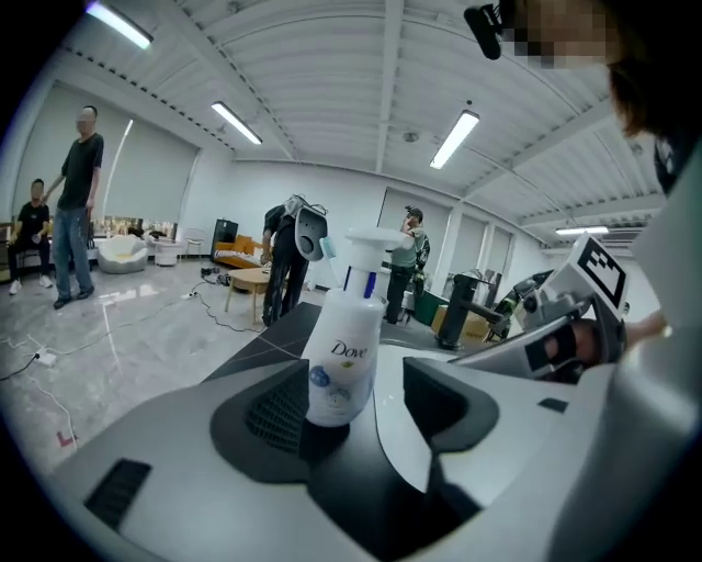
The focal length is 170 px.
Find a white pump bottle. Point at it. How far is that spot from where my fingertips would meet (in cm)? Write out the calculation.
Where the fingertips would meet: at (365, 356), depth ~ 11.0 cm
White pump bottle: at (343, 340), depth ~ 10.5 cm
Forward = object depth - fingertip depth = 10.5 - 11.0 = -0.5 cm
Right of the fingertips ~ -1.5 cm
Down from the fingertips ~ -1.4 cm
Total distance = sqrt(forward**2 + right**2 + down**2) = sqrt((-0.5)**2 + (-1.5)**2 + (-1.4)**2) = 2.1 cm
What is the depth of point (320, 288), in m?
3.49
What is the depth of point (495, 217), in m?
3.12
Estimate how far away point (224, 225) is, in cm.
315.0
